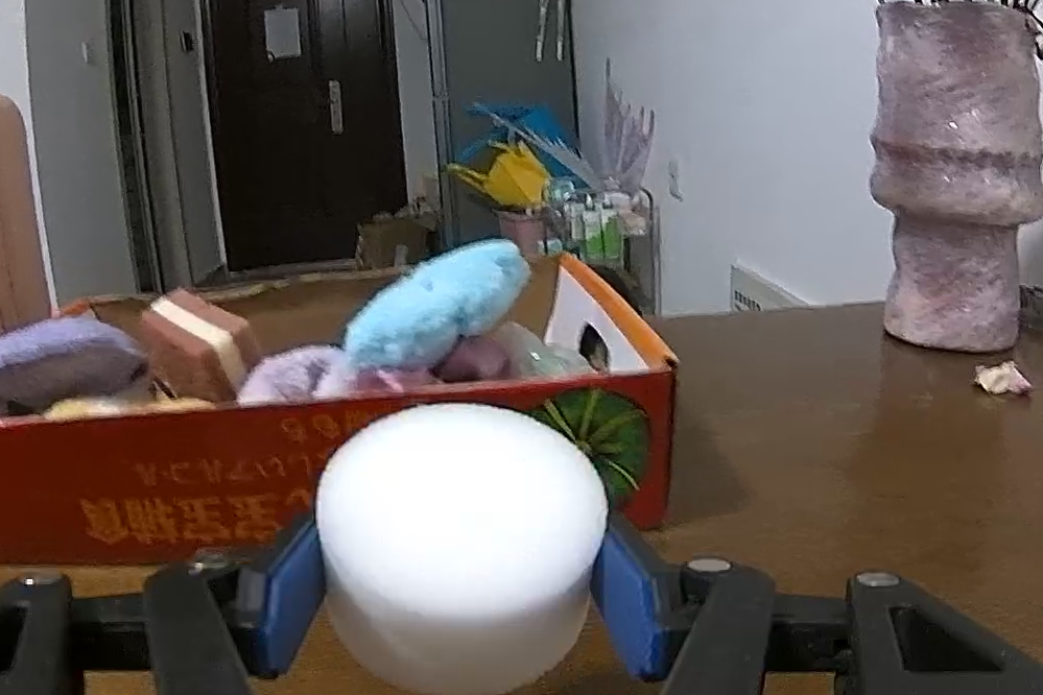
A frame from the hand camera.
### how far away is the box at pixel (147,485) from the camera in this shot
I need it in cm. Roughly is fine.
29

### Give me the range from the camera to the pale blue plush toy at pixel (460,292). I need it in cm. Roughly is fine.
34

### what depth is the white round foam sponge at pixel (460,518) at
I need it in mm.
129

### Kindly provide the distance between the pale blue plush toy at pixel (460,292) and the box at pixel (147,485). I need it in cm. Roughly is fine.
16

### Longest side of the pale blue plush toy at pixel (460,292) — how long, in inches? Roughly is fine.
4

